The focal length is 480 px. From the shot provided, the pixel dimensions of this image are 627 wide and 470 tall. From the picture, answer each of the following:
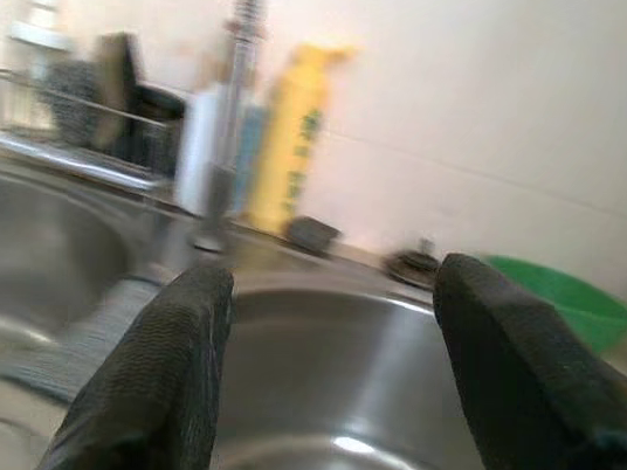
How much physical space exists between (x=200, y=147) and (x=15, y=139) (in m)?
0.187

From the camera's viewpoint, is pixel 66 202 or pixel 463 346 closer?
pixel 463 346

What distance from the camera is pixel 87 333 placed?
0.798 feet

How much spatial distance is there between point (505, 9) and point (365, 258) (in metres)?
0.262

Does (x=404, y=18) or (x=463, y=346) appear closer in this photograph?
(x=463, y=346)

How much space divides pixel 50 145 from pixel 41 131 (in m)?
0.027

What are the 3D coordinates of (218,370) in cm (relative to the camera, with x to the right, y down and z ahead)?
(-1.6, 2.2, 7.7)

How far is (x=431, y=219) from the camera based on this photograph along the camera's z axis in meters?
0.489

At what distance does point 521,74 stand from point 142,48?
0.373 meters

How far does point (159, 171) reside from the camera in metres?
0.462

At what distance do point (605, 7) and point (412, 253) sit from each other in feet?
0.892

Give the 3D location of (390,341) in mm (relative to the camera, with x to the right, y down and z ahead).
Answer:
(66, 92, 410)

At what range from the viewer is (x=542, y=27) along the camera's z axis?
43.7cm

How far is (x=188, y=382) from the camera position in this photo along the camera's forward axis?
0.200 feet

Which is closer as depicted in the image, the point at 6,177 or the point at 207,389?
the point at 207,389

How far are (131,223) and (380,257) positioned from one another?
248 mm

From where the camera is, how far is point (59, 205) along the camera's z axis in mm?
439

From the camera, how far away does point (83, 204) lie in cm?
43.5

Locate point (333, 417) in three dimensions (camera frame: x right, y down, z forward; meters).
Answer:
(0.018, 0.160, 0.412)

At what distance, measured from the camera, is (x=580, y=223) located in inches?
18.67

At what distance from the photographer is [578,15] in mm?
432
